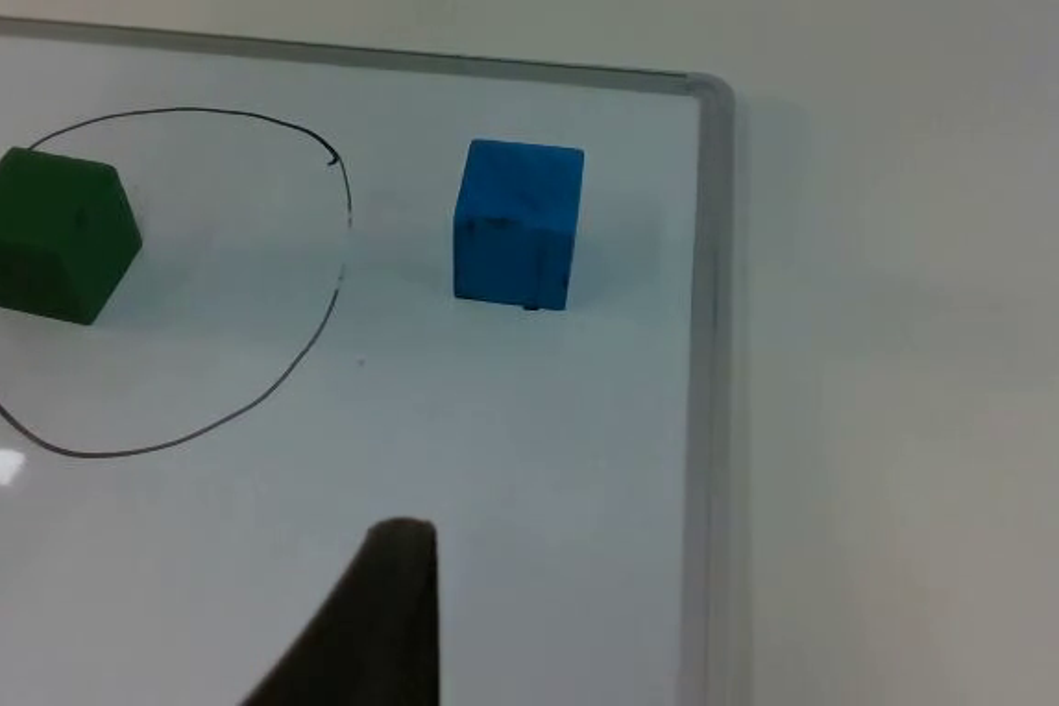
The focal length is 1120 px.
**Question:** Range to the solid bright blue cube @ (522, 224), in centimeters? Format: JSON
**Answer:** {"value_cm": 45.2}

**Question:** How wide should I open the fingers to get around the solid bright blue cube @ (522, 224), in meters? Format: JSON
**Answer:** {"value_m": 0.049}

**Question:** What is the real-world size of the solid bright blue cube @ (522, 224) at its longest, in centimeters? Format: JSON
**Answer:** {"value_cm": 6.9}

